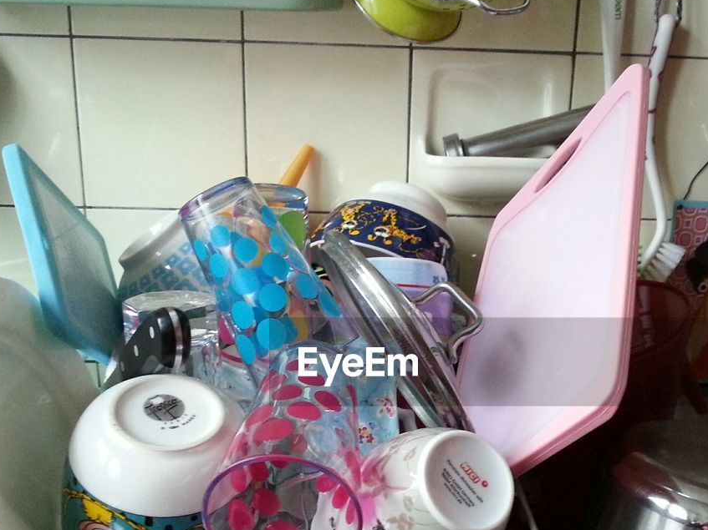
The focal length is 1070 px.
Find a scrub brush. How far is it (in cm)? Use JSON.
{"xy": [657, 246], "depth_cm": 91.2}
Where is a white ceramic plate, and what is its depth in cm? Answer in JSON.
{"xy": [9, 411], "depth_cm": 66.1}
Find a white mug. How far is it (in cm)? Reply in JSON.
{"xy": [426, 515], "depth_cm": 58.7}
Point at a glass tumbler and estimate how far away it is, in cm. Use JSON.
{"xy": [288, 464], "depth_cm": 59.6}
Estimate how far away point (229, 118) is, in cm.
88.9
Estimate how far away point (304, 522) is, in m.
0.643
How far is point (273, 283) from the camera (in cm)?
69.7
